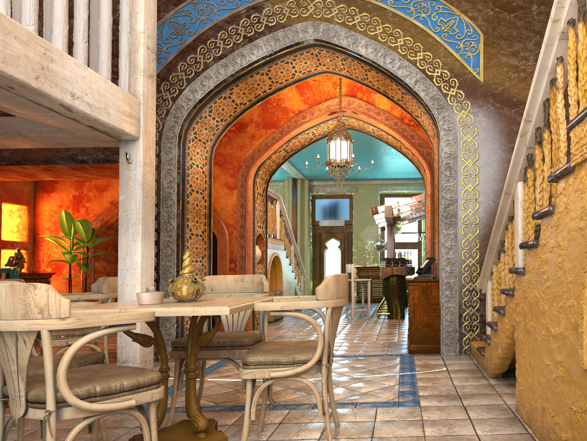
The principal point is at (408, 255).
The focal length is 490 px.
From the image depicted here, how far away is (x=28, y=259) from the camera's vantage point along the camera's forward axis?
9731 mm

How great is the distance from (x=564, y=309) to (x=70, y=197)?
10.6 metres

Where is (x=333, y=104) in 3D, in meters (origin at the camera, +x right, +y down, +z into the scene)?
(-1.61, -3.04, 9.86)

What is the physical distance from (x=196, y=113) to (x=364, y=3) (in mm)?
2792

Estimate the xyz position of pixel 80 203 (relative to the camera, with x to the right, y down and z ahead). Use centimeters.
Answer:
(-672, -105, 989)

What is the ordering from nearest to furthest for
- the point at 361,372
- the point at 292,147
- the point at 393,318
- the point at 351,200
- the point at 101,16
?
the point at 101,16
the point at 361,372
the point at 292,147
the point at 393,318
the point at 351,200

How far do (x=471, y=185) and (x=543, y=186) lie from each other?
340cm

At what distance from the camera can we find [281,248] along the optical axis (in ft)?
40.2

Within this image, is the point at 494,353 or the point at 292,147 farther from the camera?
the point at 292,147

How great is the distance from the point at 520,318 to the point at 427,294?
3042 mm

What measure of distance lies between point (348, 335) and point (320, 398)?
230 inches

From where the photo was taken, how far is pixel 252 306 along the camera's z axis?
323 cm

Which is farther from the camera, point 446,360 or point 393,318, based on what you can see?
point 393,318

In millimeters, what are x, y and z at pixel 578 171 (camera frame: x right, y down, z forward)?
(881, -444, 2600)

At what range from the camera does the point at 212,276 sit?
4.42 metres

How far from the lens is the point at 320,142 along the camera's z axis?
488 inches

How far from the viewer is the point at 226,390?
493cm

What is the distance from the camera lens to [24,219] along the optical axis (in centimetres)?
972

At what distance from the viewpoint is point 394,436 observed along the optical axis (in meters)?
3.50

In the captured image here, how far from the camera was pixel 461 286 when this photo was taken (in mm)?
6775

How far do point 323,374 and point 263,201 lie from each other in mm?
8293

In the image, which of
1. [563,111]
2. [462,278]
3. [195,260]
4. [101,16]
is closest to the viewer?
[563,111]

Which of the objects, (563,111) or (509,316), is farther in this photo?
(509,316)
